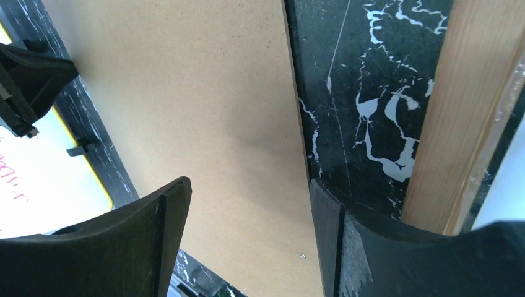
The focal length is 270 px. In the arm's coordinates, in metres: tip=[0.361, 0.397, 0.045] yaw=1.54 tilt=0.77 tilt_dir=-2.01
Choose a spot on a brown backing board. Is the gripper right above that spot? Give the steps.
Brown backing board: pixel (487, 21)
Where the gripper would land: (275, 163)
Offset right in the picture ≈ 0.074 m
Offset up in the picture ≈ 0.087 m
Picture right, in the arm's axes = (cos(yaw), sin(yaw)) = (cos(1.54), sin(1.54)) = (0.031, 1.000)
Picture up, in the arm's axes = (-sin(yaw), cos(yaw)) = (-1.000, 0.031)
Move = offset right × picture right + offset up × picture up = 0.074 × (0.031, 1.000) + 0.087 × (-1.000, 0.031) = (-0.085, 0.077) m
Goal = tip + move = (0.361, 0.397) + (-0.085, 0.077) = (0.276, 0.474) m
Length of the move = √((-0.085)² + 0.077²) = 0.115 m
Lined up (within 0.02 m)? 0.115 ≥ 0.02, so no
